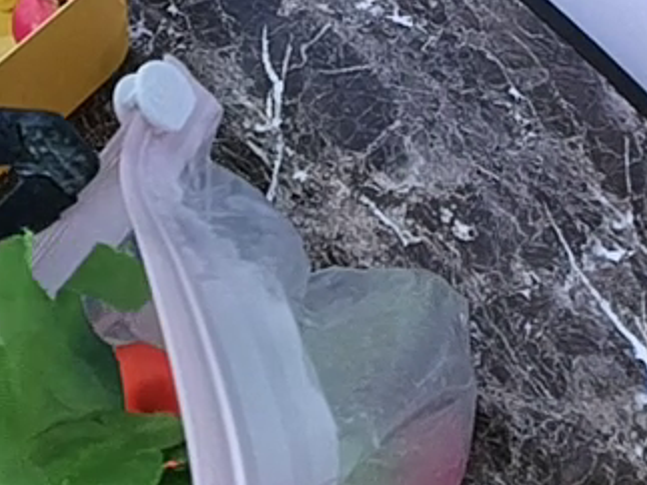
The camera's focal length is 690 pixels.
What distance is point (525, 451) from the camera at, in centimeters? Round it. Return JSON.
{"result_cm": 40}
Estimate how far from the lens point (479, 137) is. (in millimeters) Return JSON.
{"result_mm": 451}
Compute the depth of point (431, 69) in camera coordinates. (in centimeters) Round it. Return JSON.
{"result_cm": 46}
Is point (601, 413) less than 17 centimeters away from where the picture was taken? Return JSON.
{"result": false}
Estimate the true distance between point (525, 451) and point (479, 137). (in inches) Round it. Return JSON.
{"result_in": 8}
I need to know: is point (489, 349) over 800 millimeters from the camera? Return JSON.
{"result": false}
